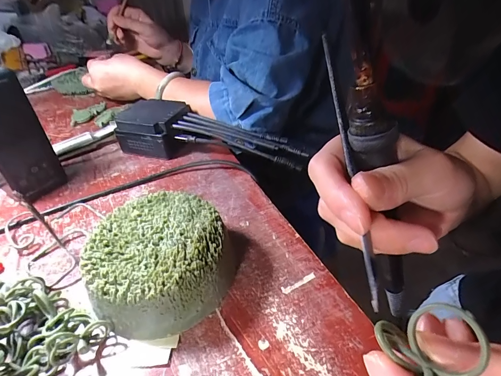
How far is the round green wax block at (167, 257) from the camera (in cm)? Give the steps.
Edges: (79, 264), (235, 264)
Real span ≈ 11.8 cm
Apparent span = 235 − 79 = 156 px
Focal length ≈ 310 px
Depth = focal length × real span / apparent span = 310 × 11.8 / 156 = 23.4 cm
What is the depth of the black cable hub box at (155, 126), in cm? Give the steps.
Edges: (118, 112), (189, 112)
Real span ≈ 9.3 cm
Apparent span = 189 − 118 = 71 px
Depth = focal length × real span / apparent span = 310 × 9.3 / 71 = 40.6 cm
